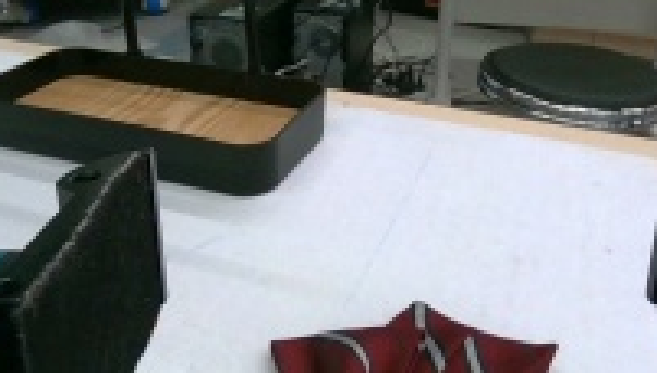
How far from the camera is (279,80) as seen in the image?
1.454 feet

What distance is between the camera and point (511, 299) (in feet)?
0.977

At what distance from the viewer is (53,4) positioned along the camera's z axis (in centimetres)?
290.4

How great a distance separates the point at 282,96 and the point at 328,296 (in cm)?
18.1

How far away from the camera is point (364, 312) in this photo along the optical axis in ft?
0.950

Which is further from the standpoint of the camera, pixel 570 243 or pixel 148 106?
pixel 148 106

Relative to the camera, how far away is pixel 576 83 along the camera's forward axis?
3.775 ft

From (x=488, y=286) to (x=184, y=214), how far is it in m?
0.151

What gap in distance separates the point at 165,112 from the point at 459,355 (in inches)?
10.24

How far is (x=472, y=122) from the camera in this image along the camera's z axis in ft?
1.526

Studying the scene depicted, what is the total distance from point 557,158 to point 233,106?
19.8cm

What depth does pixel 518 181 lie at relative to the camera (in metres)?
0.387

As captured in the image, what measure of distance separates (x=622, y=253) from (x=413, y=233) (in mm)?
96

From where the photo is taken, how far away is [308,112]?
15.51 inches

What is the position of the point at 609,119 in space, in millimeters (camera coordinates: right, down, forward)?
(435, -104, 1093)

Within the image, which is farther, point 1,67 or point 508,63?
point 508,63

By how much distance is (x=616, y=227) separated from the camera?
348mm

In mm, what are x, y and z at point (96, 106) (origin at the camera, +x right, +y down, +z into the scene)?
(-146, -51, 446)

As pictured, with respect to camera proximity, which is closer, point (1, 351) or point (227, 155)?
point (1, 351)

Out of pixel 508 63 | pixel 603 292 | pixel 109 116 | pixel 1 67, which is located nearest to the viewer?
pixel 603 292

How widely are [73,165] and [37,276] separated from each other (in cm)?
34.9

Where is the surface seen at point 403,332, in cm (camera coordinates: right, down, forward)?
(2.8, 5.3, 26.3)

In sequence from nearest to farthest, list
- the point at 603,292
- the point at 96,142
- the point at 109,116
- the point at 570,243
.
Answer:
1. the point at 603,292
2. the point at 570,243
3. the point at 96,142
4. the point at 109,116
